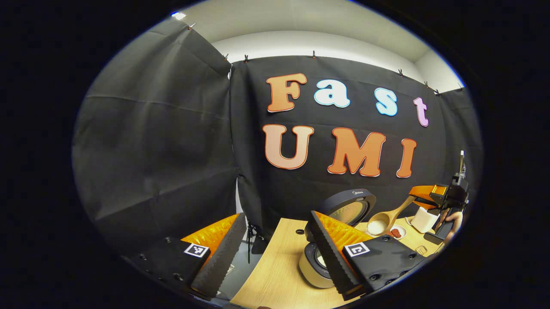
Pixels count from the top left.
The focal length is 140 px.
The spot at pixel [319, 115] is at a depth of 79 centimeters.
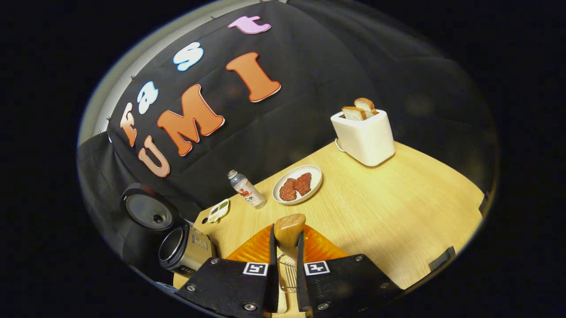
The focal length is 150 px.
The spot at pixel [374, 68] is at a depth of 46 centimeters.
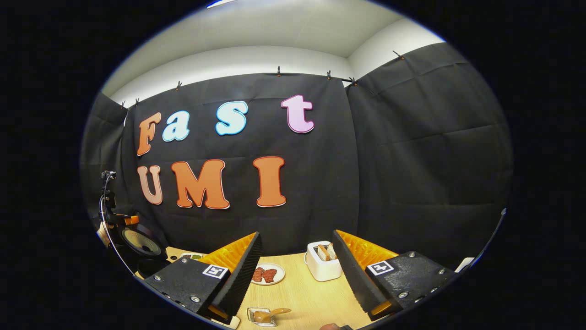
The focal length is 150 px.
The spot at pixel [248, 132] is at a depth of 78 centimeters.
